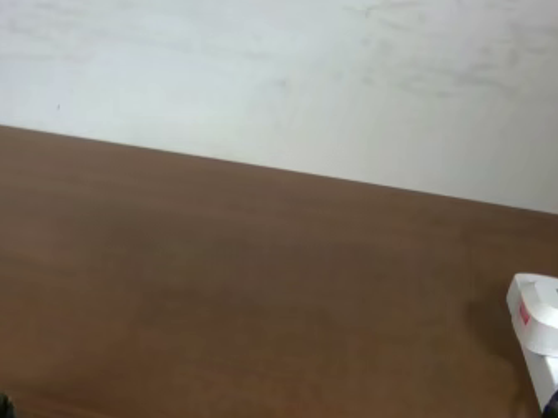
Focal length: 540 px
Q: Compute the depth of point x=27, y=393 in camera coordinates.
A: 12.1 inches
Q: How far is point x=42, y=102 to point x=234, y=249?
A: 13.5 inches
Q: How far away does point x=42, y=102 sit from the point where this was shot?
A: 25.6 inches
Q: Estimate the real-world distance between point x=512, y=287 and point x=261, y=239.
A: 8.4 inches
